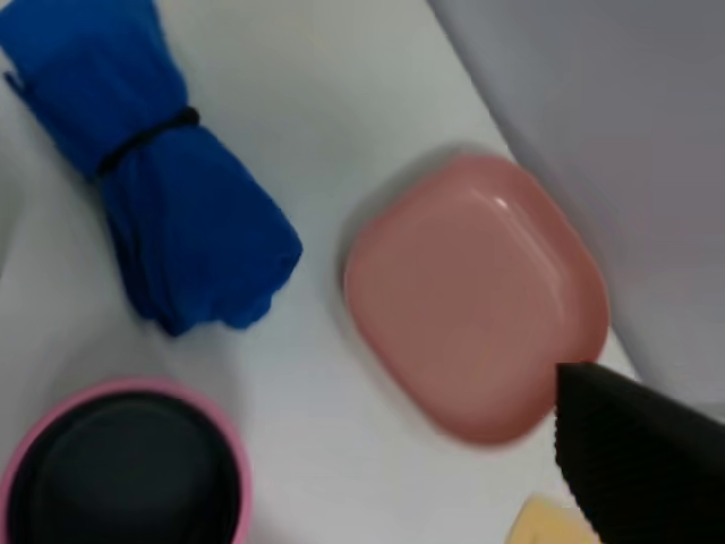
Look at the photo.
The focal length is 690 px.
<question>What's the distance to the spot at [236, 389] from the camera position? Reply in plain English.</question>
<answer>31.8 cm from the camera.</answer>
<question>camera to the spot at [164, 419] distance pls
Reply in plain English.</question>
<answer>Around 28.7 cm.</answer>
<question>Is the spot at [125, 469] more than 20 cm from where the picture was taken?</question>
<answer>Yes.</answer>
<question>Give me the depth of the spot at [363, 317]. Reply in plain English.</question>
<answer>Roughly 34.3 cm from the viewpoint.</answer>
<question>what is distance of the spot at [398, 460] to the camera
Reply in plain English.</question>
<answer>It's roughly 33.7 cm from the lens.</answer>
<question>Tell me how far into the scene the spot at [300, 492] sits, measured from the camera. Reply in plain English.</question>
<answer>It's 31.9 cm away.</answer>
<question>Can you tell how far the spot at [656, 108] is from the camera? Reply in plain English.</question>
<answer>That's 32.6 cm.</answer>
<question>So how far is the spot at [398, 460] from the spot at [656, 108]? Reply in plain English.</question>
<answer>About 20.7 cm apart.</answer>
